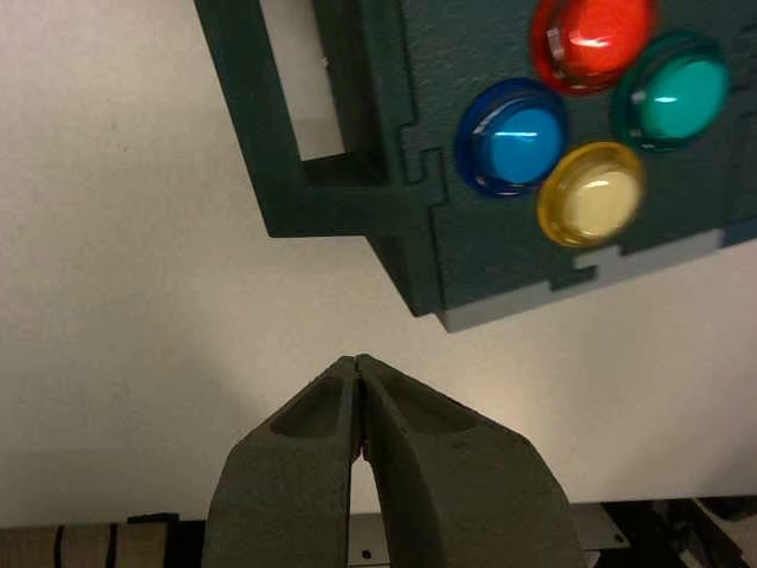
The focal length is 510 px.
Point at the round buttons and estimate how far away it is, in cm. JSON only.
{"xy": [591, 194], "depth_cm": 14.7}
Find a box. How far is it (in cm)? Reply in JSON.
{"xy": [438, 236], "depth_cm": 15.4}
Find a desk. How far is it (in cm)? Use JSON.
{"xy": [36, 297], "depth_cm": 23.3}
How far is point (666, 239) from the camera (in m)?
0.169
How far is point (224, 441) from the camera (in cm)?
29.1
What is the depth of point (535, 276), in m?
0.167
